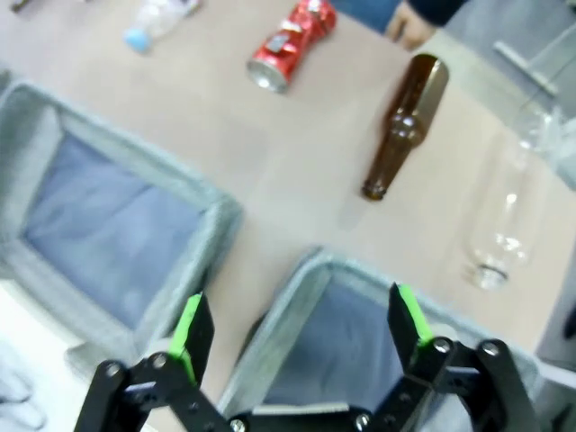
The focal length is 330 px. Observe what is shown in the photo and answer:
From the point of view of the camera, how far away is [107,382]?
0.082m

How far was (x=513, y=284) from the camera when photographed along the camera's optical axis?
12.49 inches

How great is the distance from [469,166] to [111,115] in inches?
18.60

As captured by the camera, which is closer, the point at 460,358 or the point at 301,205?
the point at 460,358

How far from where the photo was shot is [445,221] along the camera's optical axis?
34.0 cm

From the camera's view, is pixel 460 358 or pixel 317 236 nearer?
pixel 460 358

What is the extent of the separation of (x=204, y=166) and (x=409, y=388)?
0.343m

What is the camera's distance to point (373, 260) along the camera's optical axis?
0.342 meters

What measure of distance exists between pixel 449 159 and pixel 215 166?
0.277 meters

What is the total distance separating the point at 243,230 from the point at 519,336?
354 mm

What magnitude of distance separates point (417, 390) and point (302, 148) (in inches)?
12.75

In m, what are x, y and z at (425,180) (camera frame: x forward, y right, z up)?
(0.349, 0.164, 0.052)

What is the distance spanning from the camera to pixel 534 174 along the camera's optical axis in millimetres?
327

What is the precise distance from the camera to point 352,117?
367mm

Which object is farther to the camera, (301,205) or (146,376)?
(301,205)

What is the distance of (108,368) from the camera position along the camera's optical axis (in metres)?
0.088

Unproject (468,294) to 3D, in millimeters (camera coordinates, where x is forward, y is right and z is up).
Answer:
(324, 210, -77)

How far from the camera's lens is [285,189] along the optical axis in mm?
365

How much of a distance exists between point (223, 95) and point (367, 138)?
186 mm

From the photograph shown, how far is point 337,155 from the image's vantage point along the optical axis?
36.4 centimetres

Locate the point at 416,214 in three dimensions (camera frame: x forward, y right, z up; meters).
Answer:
(0.346, 0.150, 0.013)
